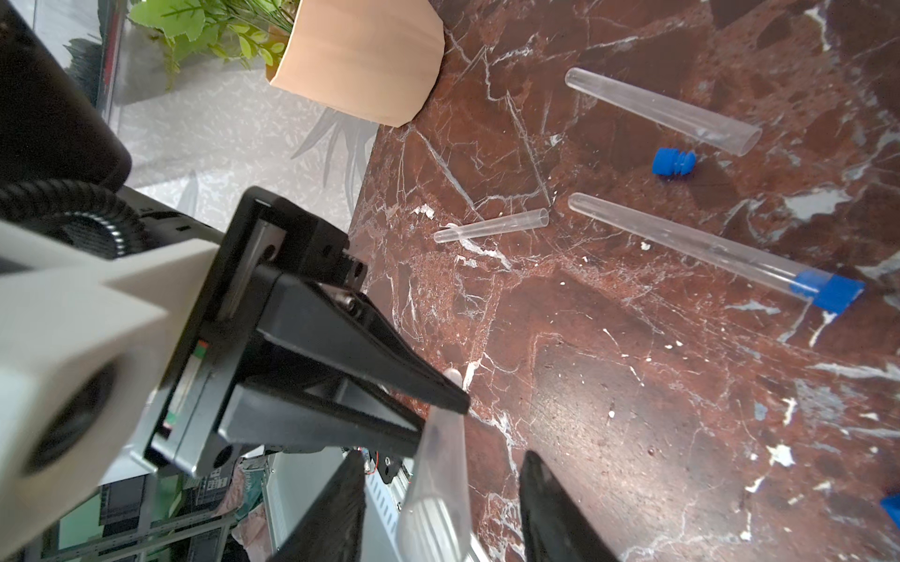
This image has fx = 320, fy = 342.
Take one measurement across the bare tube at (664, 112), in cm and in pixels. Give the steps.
Physical size ≈ 15.1 cm
Edge pixels: (564, 79), (755, 143)
Size in pixels = √((755 − 564)² + (143 − 79)²) = 201 px
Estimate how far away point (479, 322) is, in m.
0.332
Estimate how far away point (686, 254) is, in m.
0.205
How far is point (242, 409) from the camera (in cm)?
10.5
